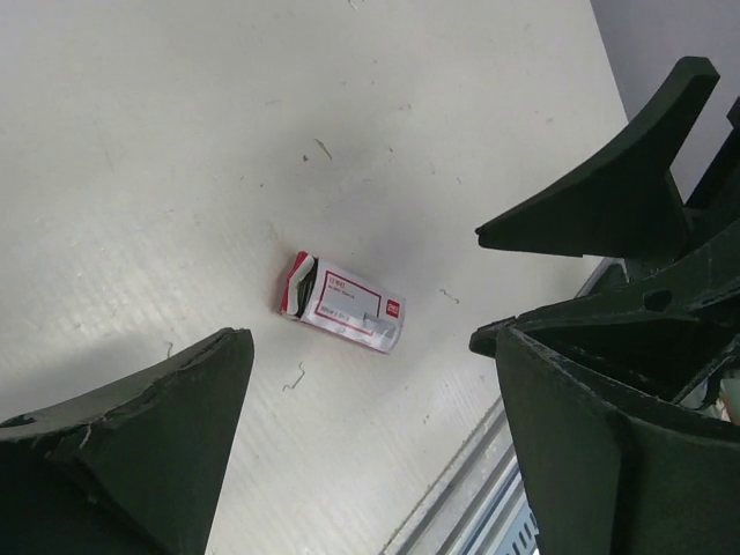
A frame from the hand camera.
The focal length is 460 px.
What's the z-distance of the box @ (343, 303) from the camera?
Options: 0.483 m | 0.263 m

0.263 m

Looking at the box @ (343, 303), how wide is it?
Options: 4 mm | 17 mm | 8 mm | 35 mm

35 mm

